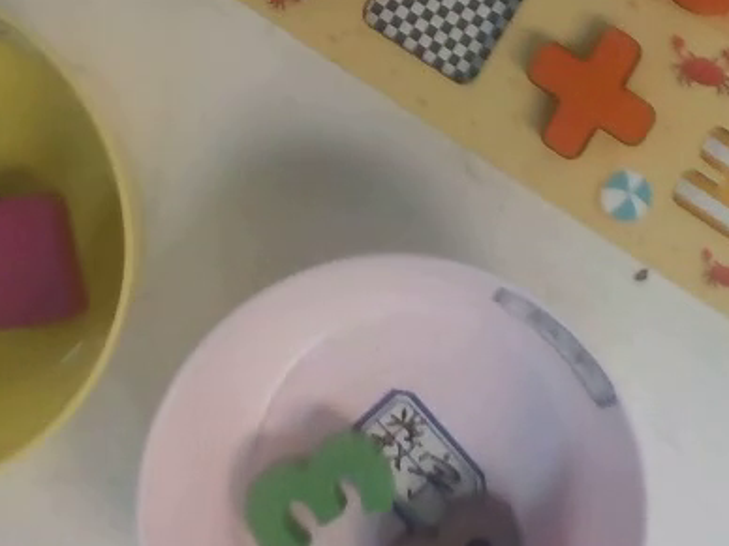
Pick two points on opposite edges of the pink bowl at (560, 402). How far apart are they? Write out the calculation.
Physical size ≈ 12.3 cm
Opposite edges: (139, 496), (643, 496)
Size in the image = 643 - 139 = 504 px
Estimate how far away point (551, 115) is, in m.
0.316
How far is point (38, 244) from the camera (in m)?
0.303
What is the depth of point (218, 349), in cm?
28.0
